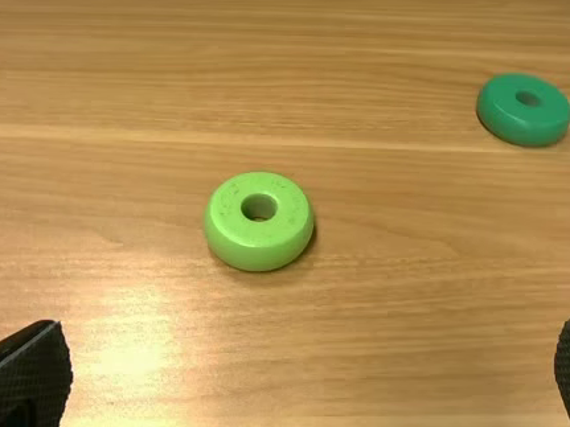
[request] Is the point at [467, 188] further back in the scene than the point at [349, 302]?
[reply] yep
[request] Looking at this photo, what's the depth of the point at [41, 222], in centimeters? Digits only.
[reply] 25.9
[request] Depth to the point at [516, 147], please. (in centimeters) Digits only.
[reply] 31.3
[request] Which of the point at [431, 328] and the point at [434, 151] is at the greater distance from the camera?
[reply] point at [434, 151]
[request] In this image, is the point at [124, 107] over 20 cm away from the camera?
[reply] yep
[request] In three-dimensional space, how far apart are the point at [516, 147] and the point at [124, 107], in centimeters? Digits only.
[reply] 24.4
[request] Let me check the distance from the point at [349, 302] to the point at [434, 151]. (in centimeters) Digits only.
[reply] 12.1
